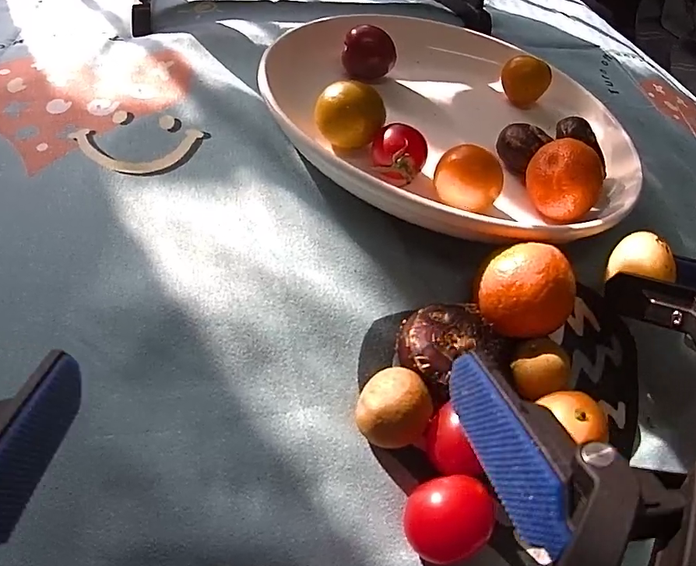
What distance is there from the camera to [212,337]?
182mm

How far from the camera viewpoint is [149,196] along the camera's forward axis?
0.22 meters

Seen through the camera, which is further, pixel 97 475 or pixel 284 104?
pixel 284 104

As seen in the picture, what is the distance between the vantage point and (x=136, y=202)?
0.709ft

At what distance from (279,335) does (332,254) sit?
49 millimetres

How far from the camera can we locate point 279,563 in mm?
137

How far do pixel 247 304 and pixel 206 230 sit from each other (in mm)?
46

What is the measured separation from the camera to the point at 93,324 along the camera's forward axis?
17.2cm

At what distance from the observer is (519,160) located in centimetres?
26.2

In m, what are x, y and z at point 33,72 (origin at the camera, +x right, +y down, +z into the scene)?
(-0.217, -0.145, 0.259)

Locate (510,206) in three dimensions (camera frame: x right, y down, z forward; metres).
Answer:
(0.091, -0.040, 0.254)

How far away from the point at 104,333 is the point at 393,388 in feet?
0.37

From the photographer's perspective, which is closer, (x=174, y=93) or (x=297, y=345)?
(x=297, y=345)

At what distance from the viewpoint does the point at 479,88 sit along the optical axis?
351mm

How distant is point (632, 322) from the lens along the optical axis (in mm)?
226

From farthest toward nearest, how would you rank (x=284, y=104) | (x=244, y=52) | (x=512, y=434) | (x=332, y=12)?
(x=332, y=12), (x=244, y=52), (x=284, y=104), (x=512, y=434)

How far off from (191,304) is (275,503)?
0.09 metres

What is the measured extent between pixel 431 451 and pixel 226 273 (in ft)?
0.37

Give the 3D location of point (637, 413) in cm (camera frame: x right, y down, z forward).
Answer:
(14.1, 6.6, 19.5)

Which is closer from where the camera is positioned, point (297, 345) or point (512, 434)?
point (512, 434)

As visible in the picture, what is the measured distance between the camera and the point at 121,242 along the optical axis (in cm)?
19.9

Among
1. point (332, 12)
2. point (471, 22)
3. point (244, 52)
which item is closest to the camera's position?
point (244, 52)

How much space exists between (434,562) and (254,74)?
307 mm
